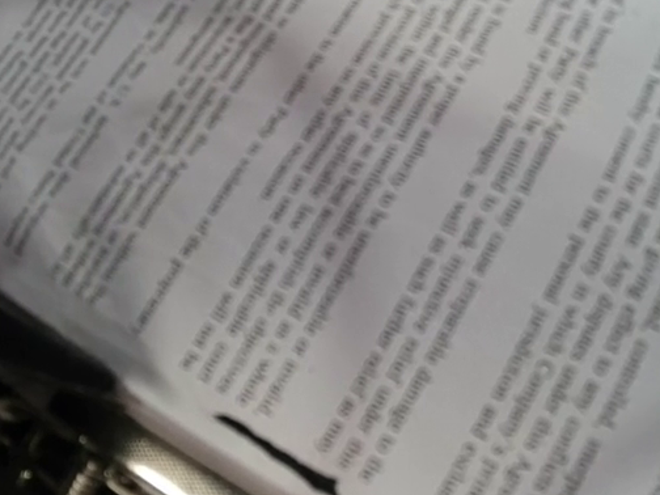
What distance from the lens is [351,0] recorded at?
14.1 cm

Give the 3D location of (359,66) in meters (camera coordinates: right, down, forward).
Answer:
(0.006, -0.037, 0.135)

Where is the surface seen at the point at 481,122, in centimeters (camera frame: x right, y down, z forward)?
(2.9, -2.4, 12.4)

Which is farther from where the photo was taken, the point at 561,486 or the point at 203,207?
the point at 203,207

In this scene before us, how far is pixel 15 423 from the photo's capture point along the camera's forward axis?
0.121 metres

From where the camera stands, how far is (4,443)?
0.392 ft

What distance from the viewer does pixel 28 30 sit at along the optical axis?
16.3 cm

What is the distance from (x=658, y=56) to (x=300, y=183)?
2.89 inches

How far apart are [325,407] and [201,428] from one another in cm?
2.4

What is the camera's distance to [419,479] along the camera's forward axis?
0.347 feet

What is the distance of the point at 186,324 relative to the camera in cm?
12.5

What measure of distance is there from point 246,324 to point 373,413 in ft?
0.095

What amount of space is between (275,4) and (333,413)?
0.090 m

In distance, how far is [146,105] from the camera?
14.5cm

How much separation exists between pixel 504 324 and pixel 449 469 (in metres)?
0.026

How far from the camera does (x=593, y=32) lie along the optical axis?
0.402 ft

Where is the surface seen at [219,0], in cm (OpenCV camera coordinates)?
(-2.6, -5.7, 15.0)

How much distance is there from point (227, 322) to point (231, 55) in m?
0.060

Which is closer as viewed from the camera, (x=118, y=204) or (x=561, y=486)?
(x=561, y=486)

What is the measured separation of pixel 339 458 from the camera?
110 millimetres

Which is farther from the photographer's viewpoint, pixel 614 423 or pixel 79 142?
pixel 79 142
